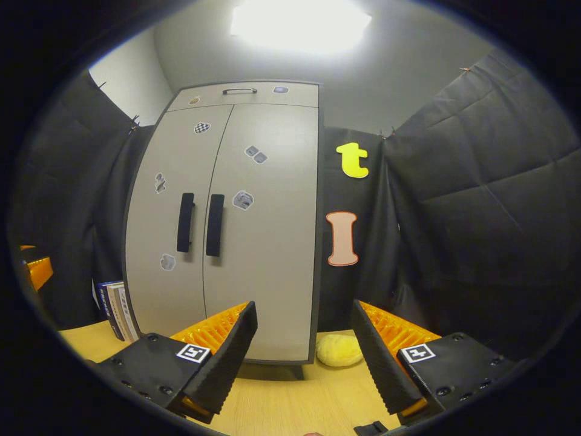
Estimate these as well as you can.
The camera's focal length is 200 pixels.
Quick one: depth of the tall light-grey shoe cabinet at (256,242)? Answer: 41.2 centimetres
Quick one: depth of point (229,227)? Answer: 41.5 centimetres
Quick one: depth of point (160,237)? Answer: 40.1 centimetres
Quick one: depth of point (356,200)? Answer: 102.4 centimetres
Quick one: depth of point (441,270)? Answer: 57.6 centimetres
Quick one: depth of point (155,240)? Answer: 39.9 centimetres
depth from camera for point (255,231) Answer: 41.6 centimetres
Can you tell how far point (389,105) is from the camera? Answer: 110.1 centimetres
